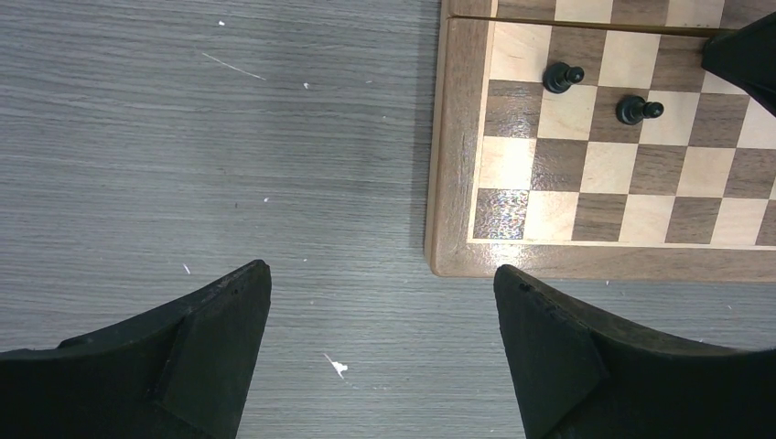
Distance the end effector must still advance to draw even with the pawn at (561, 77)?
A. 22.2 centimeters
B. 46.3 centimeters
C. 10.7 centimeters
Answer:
C
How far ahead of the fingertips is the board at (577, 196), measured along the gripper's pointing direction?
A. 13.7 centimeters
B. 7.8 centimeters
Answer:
B
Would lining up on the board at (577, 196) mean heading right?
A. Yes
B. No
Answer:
A
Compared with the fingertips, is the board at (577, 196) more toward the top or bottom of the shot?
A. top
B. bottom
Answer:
A
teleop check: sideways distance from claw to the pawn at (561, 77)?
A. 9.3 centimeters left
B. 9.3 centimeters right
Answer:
B
